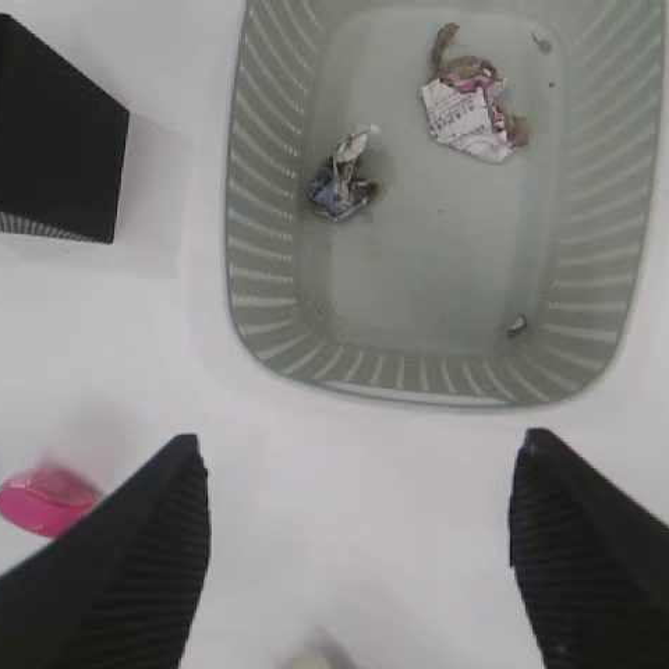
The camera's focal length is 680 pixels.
Query: Gripper fingertips to the pen holder at (13, 131), straight line: at most 30 cm?
A) Yes
B) No
Result: A
Query: To end up at the basket at (261, 208), should the pen holder at (13, 131) be nudged left or right?
A) right
B) left
Result: A
Query: Would a 40 cm forward shift leave the gripper's fingertips short of the basket at (261, 208)?
A) No
B) Yes
Result: A
